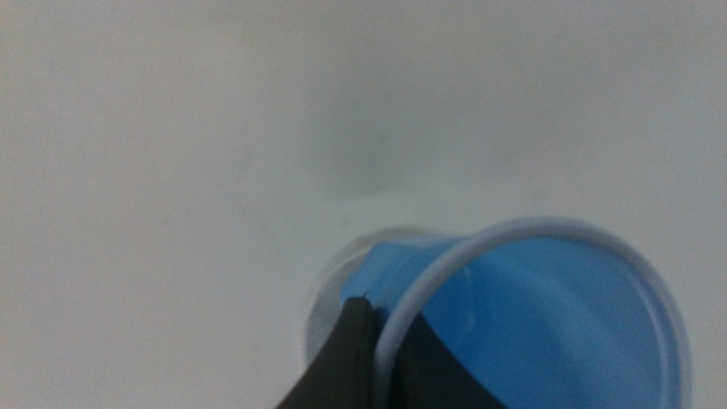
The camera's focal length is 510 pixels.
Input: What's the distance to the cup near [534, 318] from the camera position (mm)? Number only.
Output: 171
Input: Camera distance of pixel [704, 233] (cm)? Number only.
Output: 24.5
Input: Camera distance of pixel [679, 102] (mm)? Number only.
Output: 245
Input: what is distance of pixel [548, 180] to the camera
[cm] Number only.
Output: 23.4
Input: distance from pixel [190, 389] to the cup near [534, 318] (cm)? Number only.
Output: 14.0
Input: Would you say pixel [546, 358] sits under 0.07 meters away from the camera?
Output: Nope.
